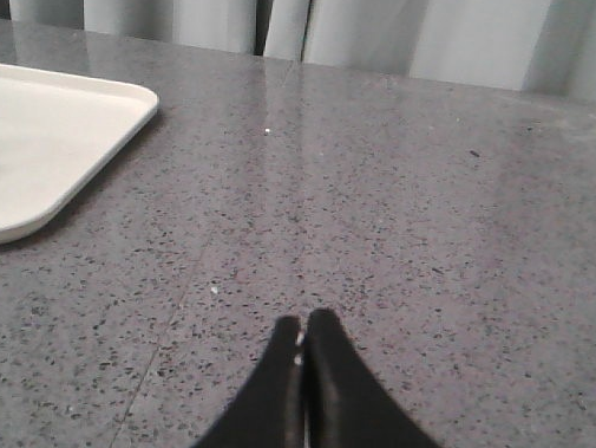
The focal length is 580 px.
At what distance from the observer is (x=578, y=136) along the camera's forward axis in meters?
0.508

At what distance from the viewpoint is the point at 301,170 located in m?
0.394

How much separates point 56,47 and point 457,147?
394 millimetres

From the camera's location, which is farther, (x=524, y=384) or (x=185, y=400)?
(x=524, y=384)

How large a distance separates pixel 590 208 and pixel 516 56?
26.2 cm

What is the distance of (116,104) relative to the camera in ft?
1.464

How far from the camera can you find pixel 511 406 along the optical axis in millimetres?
235

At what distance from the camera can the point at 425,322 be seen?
27.2 centimetres

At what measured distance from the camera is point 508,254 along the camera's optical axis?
1.082 feet

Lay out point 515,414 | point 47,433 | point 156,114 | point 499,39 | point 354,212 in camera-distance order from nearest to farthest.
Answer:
point 47,433
point 515,414
point 354,212
point 156,114
point 499,39

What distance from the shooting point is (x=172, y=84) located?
512mm

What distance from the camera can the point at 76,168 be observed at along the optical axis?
1.164 feet

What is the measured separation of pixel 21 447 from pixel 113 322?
0.063 m

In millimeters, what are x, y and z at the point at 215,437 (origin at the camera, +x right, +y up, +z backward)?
(-10, -26, -74)

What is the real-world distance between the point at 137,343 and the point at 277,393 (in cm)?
17.1

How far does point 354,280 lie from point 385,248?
0.123ft

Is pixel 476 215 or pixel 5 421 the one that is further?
pixel 476 215

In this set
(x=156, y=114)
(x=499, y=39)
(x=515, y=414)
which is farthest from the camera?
(x=499, y=39)

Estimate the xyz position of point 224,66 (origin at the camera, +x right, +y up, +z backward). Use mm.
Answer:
(-73, 156, -573)

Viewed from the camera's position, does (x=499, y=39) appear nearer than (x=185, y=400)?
No

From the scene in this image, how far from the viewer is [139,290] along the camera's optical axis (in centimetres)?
26.9

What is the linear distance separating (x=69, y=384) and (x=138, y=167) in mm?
180

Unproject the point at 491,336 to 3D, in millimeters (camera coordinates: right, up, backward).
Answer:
(88, -51, -269)
